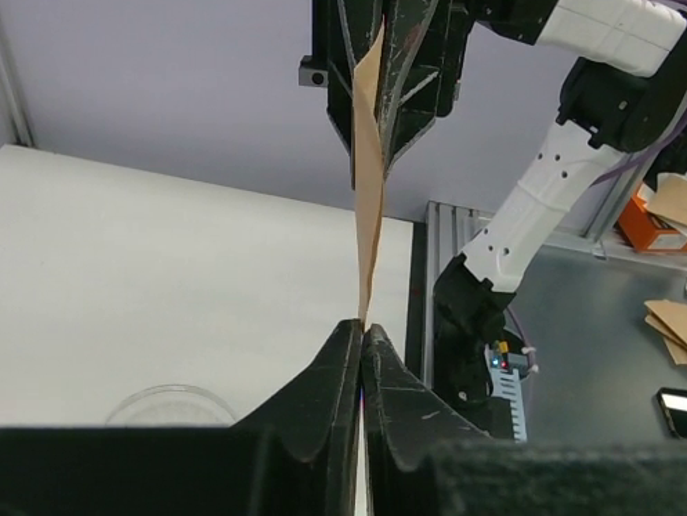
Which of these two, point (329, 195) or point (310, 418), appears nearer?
point (310, 418)

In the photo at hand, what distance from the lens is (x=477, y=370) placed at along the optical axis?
692mm

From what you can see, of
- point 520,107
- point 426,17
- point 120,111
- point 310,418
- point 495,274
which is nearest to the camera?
point 310,418

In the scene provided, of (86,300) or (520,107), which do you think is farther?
(520,107)

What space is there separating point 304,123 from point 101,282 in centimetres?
39.8

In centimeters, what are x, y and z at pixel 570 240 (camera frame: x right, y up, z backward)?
(39.8, 3.1, -93.7)

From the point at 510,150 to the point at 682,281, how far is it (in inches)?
14.74

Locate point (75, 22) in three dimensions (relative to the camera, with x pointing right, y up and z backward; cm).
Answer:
(-40.5, 35.5, -82.5)

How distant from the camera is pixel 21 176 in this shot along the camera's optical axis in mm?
870

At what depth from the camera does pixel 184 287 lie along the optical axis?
0.753 m

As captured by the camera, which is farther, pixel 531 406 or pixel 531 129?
pixel 531 129

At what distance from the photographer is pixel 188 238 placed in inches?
32.29

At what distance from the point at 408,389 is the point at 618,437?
690mm

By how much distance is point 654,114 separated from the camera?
0.484 meters

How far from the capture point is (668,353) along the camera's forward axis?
77.6cm

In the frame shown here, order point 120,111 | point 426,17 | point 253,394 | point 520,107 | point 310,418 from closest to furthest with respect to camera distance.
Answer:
point 310,418
point 426,17
point 253,394
point 520,107
point 120,111

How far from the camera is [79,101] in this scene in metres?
0.916

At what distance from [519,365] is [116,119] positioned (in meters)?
0.762

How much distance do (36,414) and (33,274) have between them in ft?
0.719

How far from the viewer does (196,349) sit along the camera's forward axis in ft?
2.235

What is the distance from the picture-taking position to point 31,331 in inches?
26.29

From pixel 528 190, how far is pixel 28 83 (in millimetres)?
824

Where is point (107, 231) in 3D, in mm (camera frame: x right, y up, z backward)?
(-351, 39, -809)
